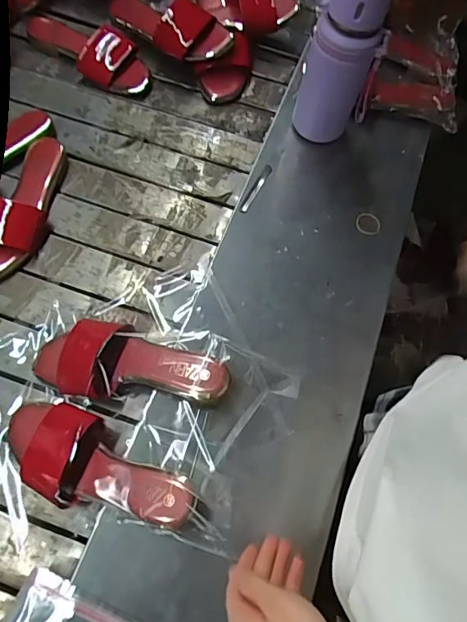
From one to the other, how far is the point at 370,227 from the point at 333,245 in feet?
0.211

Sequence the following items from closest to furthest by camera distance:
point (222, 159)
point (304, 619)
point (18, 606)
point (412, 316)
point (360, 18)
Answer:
point (304, 619)
point (18, 606)
point (360, 18)
point (222, 159)
point (412, 316)

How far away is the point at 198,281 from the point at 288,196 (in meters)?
0.186

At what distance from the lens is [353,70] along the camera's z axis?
1.917 feet

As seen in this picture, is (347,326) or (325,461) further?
(347,326)

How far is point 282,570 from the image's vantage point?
1.365 ft

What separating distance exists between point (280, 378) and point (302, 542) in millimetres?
177

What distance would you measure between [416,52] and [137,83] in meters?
0.456

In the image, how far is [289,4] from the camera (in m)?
0.781

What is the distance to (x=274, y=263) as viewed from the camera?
2.040 feet

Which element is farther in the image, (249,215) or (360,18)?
(249,215)

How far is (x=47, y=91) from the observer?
75.9 centimetres

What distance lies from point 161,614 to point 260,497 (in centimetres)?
14.7

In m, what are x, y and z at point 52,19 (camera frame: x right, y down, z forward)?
(-0.319, -0.516, 0.825)

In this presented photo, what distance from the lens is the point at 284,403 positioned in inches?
21.56

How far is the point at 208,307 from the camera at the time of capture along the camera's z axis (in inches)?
23.25

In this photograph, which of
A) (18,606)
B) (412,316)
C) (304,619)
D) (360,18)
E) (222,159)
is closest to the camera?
(304,619)

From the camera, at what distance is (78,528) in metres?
0.509

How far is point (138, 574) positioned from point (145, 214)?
0.456 meters

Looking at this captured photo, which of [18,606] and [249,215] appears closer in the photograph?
[18,606]

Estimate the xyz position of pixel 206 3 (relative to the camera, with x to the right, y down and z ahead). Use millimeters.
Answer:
(-49, -561, 850)

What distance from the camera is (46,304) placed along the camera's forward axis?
0.609m

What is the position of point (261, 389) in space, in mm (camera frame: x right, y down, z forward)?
(34, 95, 559)
